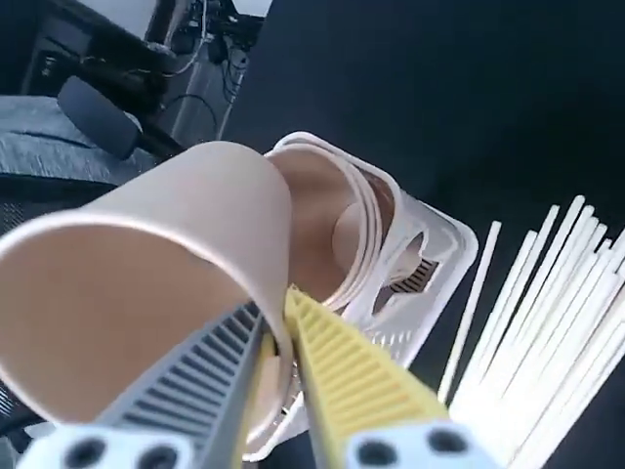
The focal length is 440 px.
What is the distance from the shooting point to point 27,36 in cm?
119.9

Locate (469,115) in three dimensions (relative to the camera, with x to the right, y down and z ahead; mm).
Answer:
(123, -83, 327)

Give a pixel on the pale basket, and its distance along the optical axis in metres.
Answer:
(444, 245), 0.263 metres

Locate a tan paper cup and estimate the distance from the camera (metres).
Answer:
(147, 283), 0.170 metres

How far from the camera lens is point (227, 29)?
3.983ft

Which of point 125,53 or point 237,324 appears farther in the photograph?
point 125,53

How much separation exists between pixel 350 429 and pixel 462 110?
298mm

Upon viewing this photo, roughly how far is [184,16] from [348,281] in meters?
1.408

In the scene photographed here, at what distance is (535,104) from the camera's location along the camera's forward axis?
0.304 metres

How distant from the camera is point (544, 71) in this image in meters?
0.304

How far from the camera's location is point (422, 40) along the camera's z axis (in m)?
0.355

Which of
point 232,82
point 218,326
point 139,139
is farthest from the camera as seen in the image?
point 232,82

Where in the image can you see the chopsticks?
(547, 313)

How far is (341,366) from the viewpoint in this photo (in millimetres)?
100

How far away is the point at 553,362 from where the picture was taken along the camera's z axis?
274 mm

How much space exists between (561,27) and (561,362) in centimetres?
22.1

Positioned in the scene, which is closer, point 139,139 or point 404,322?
point 404,322

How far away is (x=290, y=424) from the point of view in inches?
8.06

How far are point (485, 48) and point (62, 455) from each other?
1.158ft

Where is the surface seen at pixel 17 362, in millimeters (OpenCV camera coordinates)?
(-83, 38, 129)
